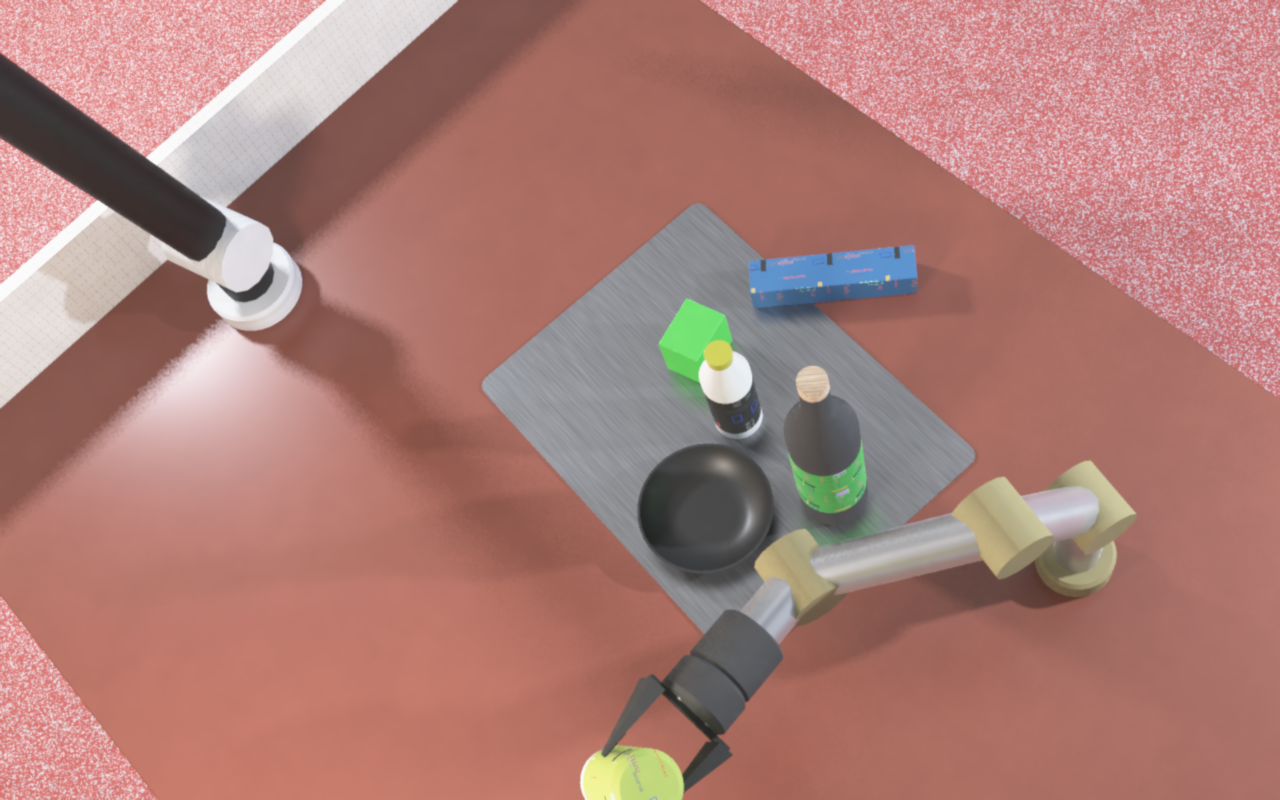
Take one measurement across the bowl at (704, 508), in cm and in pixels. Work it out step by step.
Real size ≈ 15.3 cm
Opposite edges: (657, 556), (753, 460)
Size in the image = √((753 - 657)² + (556 - 460)²) = 136 px
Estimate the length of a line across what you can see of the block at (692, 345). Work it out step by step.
Real size ≈ 8.4 cm
Opposite edges: (677, 372), (714, 311)
Size in the image = √((714 - 677)² + (372 - 311)²) = 71 px
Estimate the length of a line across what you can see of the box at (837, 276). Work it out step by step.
Real size ≈ 19.2 cm
Opposite edges: (750, 284), (915, 269)
Size in the image = √((915 - 750)² + (284 - 269)²) = 166 px
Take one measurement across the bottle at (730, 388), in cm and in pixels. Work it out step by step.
Real size ≈ 5.4 cm
Opposite edges: (706, 397), (753, 381)
Size in the image = √((753 - 706)² + (397 - 381)²) = 50 px
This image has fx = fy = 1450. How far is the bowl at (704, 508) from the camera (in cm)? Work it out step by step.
Distance from the camera = focal length × real size / size in the image = 1450 × 15.3 / 136 = 163.1 cm
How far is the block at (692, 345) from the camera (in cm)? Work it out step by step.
Distance from the camera = focal length × real size / size in the image = 1450 × 8.4 / 71 = 171.5 cm
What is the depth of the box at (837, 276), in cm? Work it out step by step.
Distance from the camera = focal length × real size / size in the image = 1450 × 19.2 / 166 = 167.7 cm
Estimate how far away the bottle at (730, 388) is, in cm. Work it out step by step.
Distance from the camera = focal length × real size / size in the image = 1450 × 5.4 / 50 = 156.6 cm
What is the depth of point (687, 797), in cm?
152.4
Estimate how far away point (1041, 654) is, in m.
1.52
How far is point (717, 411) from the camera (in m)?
1.62
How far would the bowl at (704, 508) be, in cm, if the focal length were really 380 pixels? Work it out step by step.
Distance from the camera = focal length × real size / size in the image = 380 × 15.3 / 136 = 42.8 cm
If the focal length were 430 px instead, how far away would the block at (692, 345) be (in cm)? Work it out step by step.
Distance from the camera = focal length × real size / size in the image = 430 × 8.4 / 71 = 50.9 cm
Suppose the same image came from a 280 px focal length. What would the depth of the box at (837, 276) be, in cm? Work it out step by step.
Distance from the camera = focal length × real size / size in the image = 280 × 19.2 / 166 = 32.4 cm
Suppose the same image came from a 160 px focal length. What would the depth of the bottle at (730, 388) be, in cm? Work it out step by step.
Distance from the camera = focal length × real size / size in the image = 160 × 5.4 / 50 = 17.3 cm
